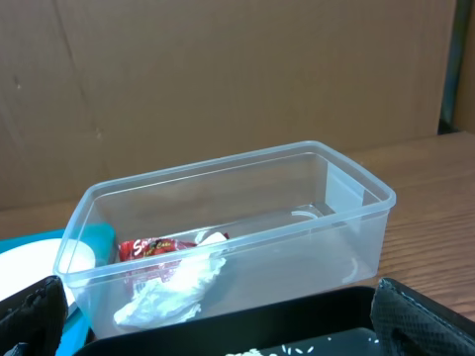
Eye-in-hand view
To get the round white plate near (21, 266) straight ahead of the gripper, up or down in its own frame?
Down.
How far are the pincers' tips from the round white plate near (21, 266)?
Approx. 0.425 m.
